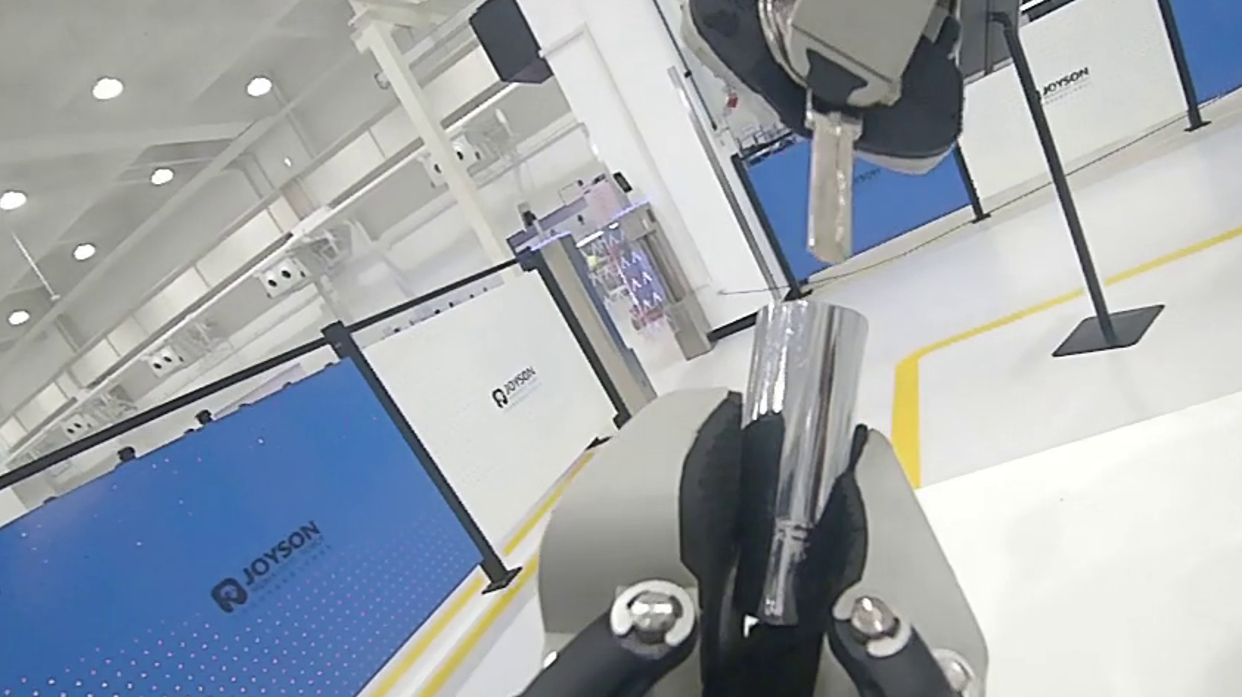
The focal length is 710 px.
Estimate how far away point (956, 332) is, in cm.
308.3
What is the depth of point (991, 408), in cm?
226.8
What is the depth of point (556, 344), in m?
3.846
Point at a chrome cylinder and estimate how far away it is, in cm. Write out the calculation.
Pixel: (804, 366)
Edge pixels: (771, 624), (814, 302)
Size in pixels = sqrt((814 - 771)**2 + (624 - 302)**2) = 325 px
True size ~ 5.1 cm
Depth = focal length * true size / size in pixels = 710 * 5.1 / 325 = 11.1 cm
